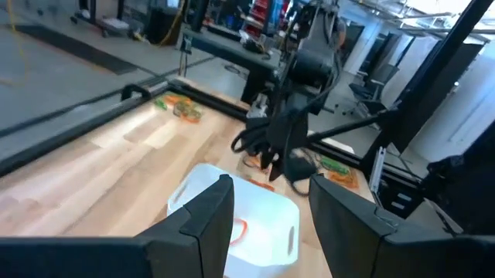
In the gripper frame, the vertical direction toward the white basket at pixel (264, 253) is down.
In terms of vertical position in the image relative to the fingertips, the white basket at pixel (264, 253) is further down.
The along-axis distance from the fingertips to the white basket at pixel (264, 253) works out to 239mm.
